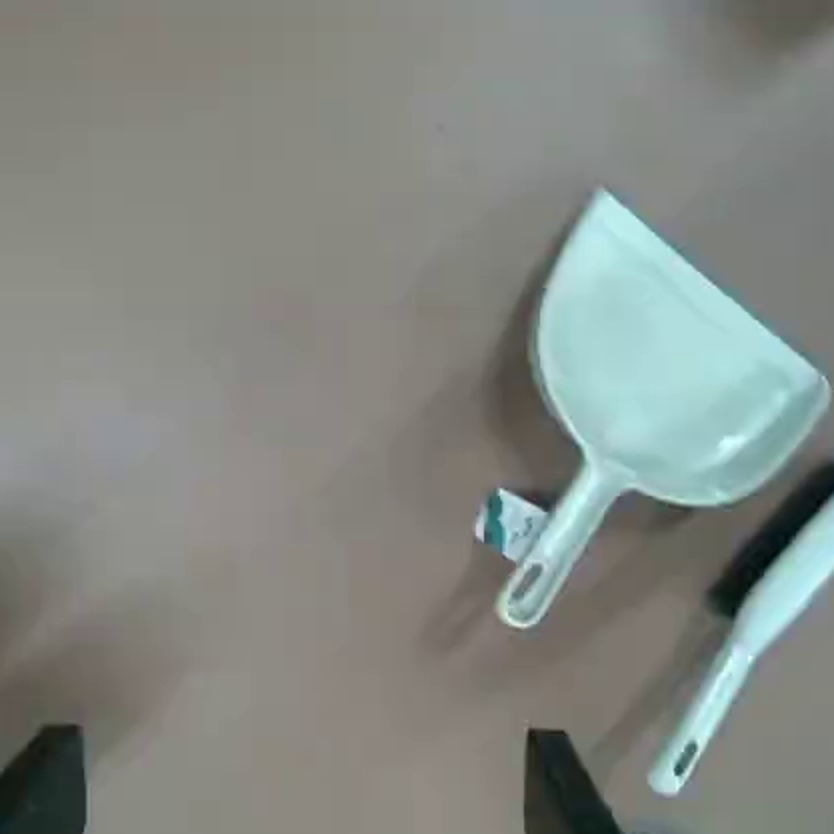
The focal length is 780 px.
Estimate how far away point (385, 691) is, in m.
0.614
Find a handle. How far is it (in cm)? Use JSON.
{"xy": [529, 595], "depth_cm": 52.2}
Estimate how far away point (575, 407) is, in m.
0.575
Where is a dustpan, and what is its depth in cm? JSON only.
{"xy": [683, 401], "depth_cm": 58.9}
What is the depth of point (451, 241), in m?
0.563
